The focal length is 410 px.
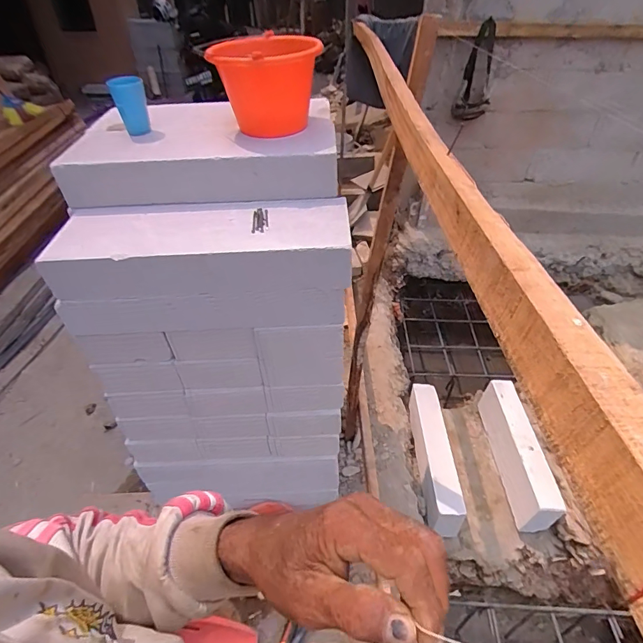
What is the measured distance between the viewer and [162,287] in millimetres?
820

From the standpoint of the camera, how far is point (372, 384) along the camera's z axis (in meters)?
1.967

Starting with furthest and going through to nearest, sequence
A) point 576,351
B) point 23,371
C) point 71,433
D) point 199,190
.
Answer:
1. point 23,371
2. point 71,433
3. point 199,190
4. point 576,351

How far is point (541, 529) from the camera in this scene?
5.283 ft

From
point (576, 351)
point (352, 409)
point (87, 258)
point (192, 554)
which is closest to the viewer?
point (576, 351)

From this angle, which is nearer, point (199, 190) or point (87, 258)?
point (87, 258)

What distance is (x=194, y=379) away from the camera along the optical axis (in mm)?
1018

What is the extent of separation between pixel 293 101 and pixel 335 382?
0.705 m

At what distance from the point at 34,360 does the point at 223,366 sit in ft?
5.323

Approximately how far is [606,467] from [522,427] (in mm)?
1752

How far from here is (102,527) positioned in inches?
14.49

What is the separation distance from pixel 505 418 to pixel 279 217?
1536 mm

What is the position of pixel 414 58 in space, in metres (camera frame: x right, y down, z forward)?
(0.196, -0.556, 0.870)

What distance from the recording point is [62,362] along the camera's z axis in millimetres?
2059

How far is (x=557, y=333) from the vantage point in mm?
282

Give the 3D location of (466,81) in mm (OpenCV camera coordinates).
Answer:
(849, -1402, 2409)

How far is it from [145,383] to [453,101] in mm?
2400

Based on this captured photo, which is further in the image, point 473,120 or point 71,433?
point 473,120

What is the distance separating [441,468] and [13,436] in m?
1.806

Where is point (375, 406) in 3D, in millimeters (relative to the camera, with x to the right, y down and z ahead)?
(245, 384, 1869)

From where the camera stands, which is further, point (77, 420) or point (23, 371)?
point (23, 371)

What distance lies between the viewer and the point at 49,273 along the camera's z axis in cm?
79.3

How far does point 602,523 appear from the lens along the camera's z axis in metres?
0.226
